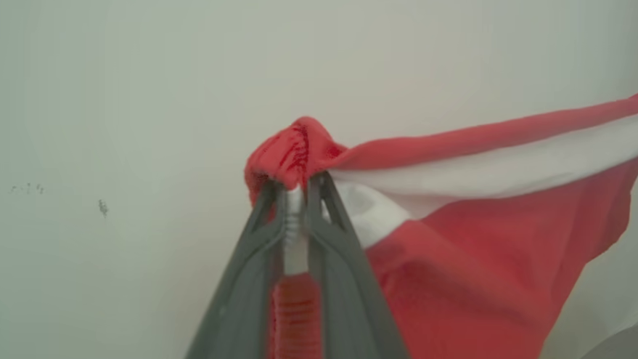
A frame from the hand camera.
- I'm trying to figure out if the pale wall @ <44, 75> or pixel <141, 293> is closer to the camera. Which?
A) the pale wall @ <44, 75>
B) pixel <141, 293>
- A
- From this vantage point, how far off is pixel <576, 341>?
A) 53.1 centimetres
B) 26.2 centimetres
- A
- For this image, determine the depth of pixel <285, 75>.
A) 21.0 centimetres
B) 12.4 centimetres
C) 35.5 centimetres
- A
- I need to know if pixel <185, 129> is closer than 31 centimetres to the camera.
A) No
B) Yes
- B
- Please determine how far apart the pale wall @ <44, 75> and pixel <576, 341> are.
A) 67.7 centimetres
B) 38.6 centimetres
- A
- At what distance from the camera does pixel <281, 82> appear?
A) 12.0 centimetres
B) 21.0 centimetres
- B
